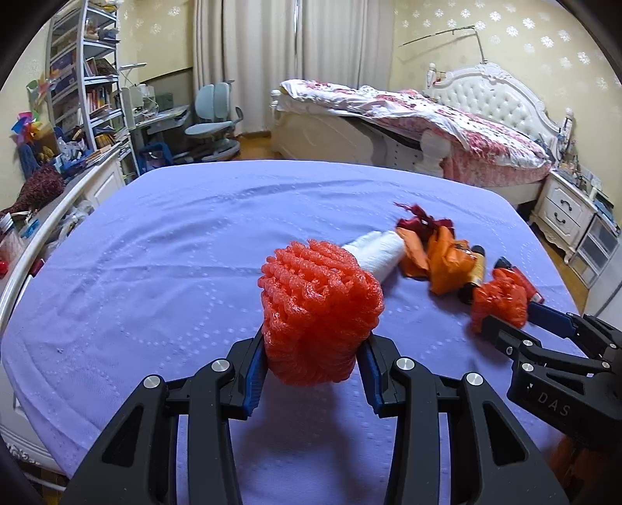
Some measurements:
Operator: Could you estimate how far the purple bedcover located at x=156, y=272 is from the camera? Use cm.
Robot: About 19.8 cm
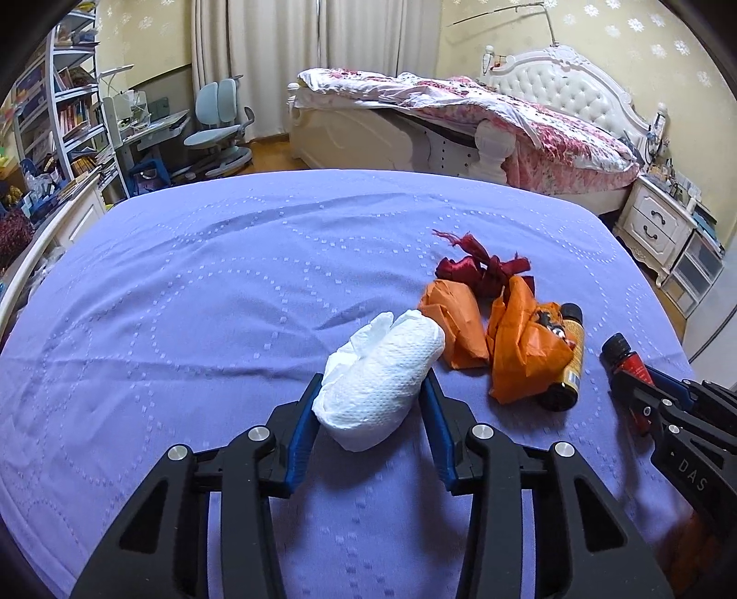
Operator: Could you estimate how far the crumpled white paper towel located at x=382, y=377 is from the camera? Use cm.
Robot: About 9.9 cm
